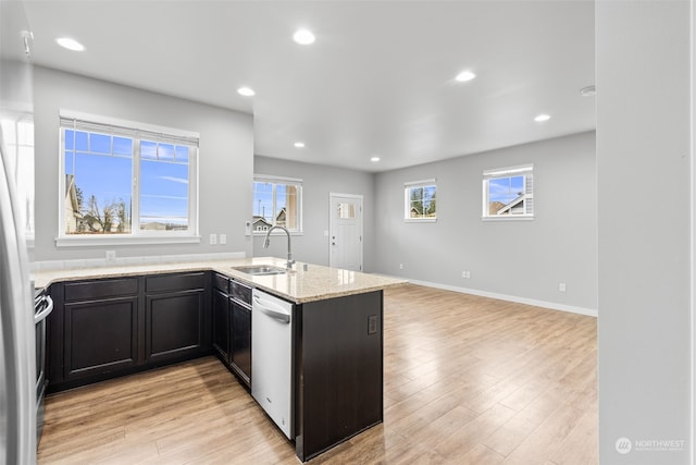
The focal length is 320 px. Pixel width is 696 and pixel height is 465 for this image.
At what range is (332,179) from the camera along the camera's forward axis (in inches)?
298

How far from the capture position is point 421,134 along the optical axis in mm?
4949

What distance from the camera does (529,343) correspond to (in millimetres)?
3648

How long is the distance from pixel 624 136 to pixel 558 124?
4648 millimetres

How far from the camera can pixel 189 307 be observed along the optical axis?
3.06 metres

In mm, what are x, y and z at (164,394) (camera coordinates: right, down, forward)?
(-1426, 1261, 2516)

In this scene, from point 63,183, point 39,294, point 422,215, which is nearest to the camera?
point 39,294

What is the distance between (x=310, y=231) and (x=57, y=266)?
4696 millimetres

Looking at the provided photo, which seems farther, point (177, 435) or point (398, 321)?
point (398, 321)

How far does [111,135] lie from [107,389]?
2.34m

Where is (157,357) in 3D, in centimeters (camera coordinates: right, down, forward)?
(-172, 112, 291)

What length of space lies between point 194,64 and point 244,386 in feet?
9.12

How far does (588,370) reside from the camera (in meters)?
2.96

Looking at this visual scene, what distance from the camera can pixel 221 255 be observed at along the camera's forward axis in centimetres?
378

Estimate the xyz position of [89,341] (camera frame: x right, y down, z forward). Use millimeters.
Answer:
(-2080, 876, 2604)

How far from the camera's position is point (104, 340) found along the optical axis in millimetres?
2664

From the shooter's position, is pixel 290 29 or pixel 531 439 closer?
pixel 531 439

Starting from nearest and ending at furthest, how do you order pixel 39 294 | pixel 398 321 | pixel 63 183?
pixel 39 294 → pixel 63 183 → pixel 398 321

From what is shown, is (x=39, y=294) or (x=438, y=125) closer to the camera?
(x=39, y=294)

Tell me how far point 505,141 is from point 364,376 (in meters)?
4.73

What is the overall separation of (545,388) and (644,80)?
2737 mm

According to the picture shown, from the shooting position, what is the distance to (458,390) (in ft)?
8.50

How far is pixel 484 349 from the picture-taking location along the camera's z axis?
3471 mm
